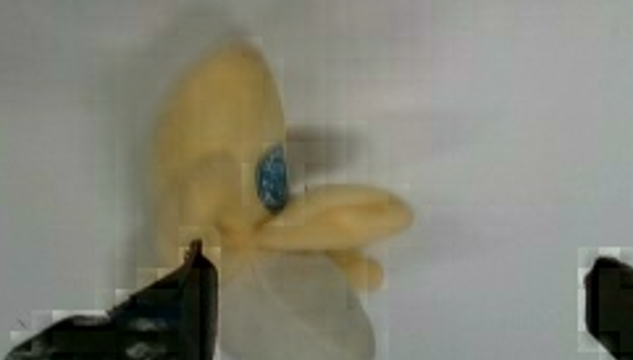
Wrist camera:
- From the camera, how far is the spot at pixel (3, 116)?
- 24.0 centimeters
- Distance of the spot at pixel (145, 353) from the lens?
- 11.4 centimeters
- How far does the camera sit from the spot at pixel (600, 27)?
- 25.6 centimeters
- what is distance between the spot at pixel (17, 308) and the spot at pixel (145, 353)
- 14.0 centimeters
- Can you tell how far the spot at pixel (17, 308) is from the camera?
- 23.7 centimeters
